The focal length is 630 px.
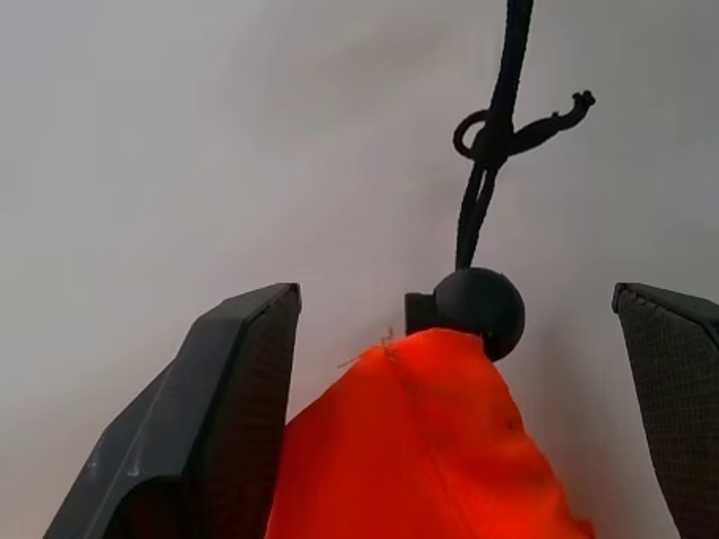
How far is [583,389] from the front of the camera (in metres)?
0.104

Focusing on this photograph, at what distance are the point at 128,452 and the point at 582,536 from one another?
61 mm

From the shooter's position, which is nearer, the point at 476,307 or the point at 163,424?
the point at 163,424

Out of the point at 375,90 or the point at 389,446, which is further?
the point at 375,90

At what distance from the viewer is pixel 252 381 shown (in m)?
0.084

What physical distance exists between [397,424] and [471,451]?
11mm

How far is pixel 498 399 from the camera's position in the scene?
0.311 ft

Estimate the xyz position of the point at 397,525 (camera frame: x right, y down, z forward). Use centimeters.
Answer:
(0.5, 3.6, 8.8)

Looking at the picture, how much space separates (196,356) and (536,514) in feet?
0.165

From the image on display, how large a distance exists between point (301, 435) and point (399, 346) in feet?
0.066

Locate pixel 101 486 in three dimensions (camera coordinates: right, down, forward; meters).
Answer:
(-0.025, 0.021, 0.062)

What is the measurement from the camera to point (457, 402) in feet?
0.306

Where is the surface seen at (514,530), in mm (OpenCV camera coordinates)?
(21, 36, 85)

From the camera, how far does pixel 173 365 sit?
7.4 centimetres

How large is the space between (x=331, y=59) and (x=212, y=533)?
13.5 centimetres

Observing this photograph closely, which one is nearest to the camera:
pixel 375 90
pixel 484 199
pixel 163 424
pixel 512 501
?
pixel 163 424

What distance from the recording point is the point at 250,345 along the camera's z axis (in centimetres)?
8.4

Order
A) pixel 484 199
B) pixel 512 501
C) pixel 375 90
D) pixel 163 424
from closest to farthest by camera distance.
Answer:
pixel 163 424
pixel 512 501
pixel 484 199
pixel 375 90

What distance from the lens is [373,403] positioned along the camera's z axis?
9.5 cm

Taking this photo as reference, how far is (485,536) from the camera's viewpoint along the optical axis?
0.085 metres

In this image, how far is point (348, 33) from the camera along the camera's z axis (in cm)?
17.4

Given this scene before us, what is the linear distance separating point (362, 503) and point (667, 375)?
4.7cm
